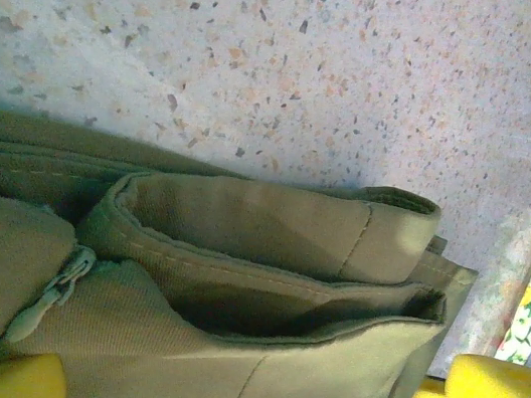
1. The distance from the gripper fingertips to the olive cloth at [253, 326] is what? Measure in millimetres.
19
